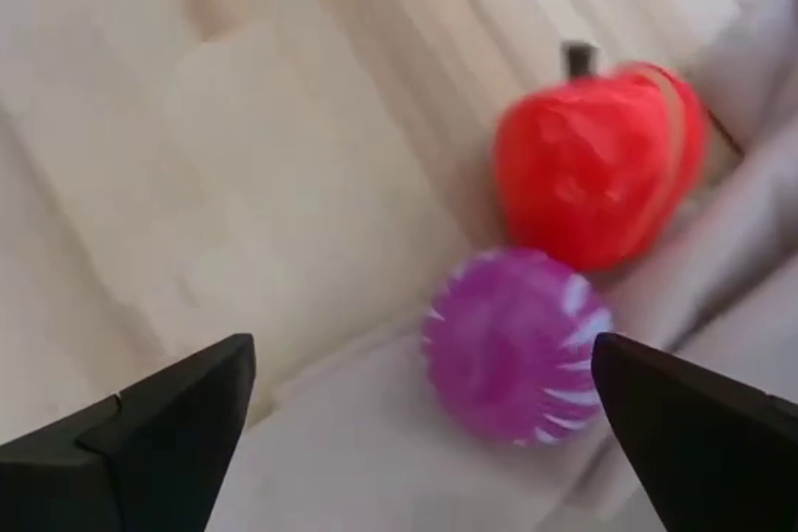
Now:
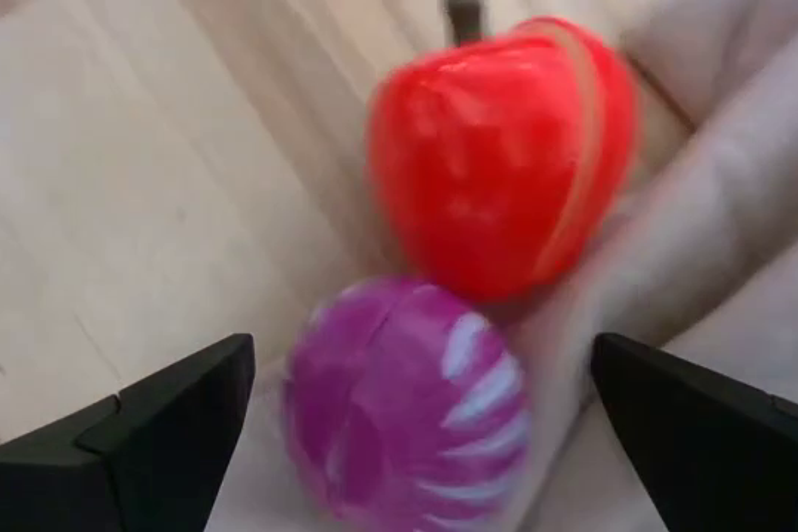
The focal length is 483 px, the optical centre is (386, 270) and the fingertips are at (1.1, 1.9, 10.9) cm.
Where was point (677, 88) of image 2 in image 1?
[727, 117]
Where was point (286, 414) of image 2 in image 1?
[432, 343]
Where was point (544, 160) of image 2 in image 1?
[634, 170]
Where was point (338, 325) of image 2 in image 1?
[476, 280]
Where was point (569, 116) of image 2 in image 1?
[655, 137]
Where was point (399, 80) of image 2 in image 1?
[527, 105]
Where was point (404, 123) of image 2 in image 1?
[528, 139]
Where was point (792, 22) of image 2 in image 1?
out of view
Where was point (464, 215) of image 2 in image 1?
[571, 206]
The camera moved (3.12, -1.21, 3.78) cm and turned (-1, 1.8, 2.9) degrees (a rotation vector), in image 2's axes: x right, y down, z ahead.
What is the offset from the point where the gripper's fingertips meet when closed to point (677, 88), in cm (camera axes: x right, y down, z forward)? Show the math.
Same point in image 1: (727, 117)
Lens distortion: small, but there's too little parallax to triangulate reliably
Depth by eye ~ 13.5 cm
Right of the camera = (x - centre x) * depth / focal length = (677 - 386) * 13.5 / 483 = 8.1 cm
Down from the camera = (y - centre y) * depth / focal length = (88 - 270) * 13.5 / 483 = -5.1 cm
From the fingertips = (right, down, depth) - fingertips = (8.1, -5.1, 13.5) - (1.1, 1.9, 10.9) = (7.0, -7.0, 2.6) cm
If I closed now, would that point be between the fingertips? no
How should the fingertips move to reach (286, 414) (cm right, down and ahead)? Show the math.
Same point in image 1: (432, 343)
Lens distortion: small
Corrected for the turn = (432, 343) rotated by (1, -1.8, -2.9) degrees = (420, 332)
Shift in x = 420 - 286 = 134 px
Pixels from centre = 420 - 386 = 34 px
Depth = (focal length * move right - pixels from centre * move ahead) / shift = (483 * 3.12 - 34 * 3.78) / 134 = (1506.96 - 128.52) / 134 = 1378.44 / 134 = 10.3 cm
Right of the camera = (x - centre x) * depth / focal length = (286 - 386) * 10.3 / 483 = -2.1 cm
Down from the camera = (y - centre y) * depth / focal length = (414 - 270) * 10.3 / 483 = 3.1 cm
From the fingertips = (right, down, depth) - fingertips = (-2.1, 3.1, 10.3) - (1.1, 1.9, 10.9) = (-3.2, 1.2, -0.6) cm
If I closed now, would that point be between the fingertips? maybe
